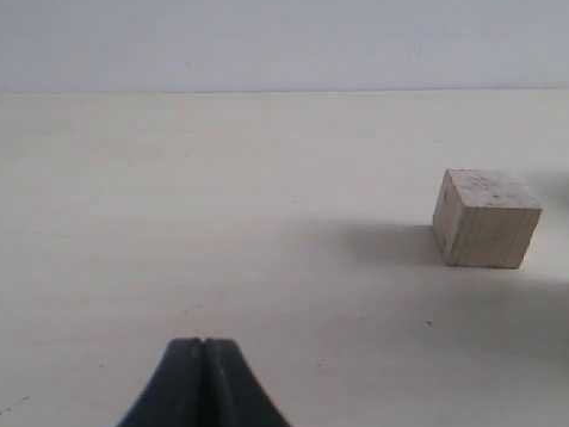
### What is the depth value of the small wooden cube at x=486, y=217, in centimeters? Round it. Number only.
39

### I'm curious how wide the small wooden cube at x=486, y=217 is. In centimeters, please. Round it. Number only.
7

